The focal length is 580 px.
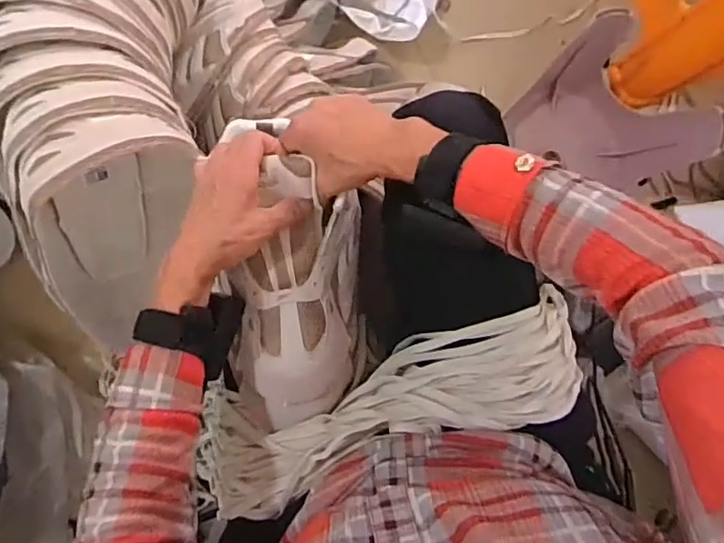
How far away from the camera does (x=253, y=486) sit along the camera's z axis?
489 mm

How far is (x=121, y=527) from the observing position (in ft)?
1.190

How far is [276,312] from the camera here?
48.4 centimetres

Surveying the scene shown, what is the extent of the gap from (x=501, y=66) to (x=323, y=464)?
0.744 m

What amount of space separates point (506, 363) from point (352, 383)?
143mm

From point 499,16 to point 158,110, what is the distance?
65.6cm

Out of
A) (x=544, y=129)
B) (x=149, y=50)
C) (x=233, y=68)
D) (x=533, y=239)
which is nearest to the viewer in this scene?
(x=533, y=239)

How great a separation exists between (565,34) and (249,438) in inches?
32.21

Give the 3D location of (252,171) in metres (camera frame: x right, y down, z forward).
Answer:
(-0.088, -0.080, 0.461)

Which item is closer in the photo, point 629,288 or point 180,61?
point 629,288

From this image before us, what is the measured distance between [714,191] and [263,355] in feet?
2.899

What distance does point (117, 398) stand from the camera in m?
0.397

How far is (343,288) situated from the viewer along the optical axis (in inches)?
20.73

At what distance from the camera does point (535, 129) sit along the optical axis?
936mm

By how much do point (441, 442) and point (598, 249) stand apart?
210 mm

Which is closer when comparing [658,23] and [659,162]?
[658,23]

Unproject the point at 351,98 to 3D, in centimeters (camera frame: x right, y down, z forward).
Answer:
(-0.9, -13.7, 45.8)

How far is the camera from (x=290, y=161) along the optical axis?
46.6 centimetres

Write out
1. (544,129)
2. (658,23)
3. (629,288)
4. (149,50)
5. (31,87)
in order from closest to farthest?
1. (629,288)
2. (31,87)
3. (149,50)
4. (658,23)
5. (544,129)

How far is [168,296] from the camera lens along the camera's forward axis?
422 mm

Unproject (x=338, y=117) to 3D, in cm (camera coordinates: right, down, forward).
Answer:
(-1.8, -11.8, 44.0)

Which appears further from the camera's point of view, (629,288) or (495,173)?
(495,173)

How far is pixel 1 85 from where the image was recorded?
0.489 metres
